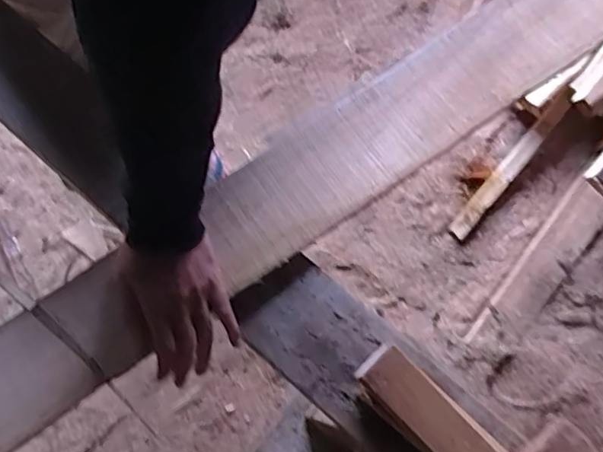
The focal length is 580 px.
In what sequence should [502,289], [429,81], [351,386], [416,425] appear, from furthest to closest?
[502,289]
[429,81]
[351,386]
[416,425]

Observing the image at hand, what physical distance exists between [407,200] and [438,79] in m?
0.739

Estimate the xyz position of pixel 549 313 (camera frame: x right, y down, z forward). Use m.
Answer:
(0.550, 0.197, 1.355)

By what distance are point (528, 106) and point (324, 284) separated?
0.989 metres

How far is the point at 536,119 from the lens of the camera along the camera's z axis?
142.5 cm

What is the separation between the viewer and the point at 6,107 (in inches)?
24.29

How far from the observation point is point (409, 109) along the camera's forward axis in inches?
25.42

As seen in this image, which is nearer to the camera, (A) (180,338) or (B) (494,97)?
(A) (180,338)

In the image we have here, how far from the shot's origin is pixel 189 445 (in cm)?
122.0

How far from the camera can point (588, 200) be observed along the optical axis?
1.413m

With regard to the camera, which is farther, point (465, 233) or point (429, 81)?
point (465, 233)

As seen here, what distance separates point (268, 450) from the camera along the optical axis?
1.158m

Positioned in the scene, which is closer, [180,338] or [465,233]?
[180,338]

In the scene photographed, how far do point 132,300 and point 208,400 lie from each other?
786 mm

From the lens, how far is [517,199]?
1447mm

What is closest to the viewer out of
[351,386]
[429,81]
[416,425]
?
[416,425]

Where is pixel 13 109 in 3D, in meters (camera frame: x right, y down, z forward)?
(-0.320, -0.128, 0.616)

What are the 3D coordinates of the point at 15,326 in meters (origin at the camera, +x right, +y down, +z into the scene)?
(-0.275, 0.096, 0.532)

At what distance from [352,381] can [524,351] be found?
34.66 inches

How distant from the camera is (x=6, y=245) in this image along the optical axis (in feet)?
4.177

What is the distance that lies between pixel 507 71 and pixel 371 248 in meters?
0.736

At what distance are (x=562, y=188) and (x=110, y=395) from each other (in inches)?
45.35

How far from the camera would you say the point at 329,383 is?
1.843 feet
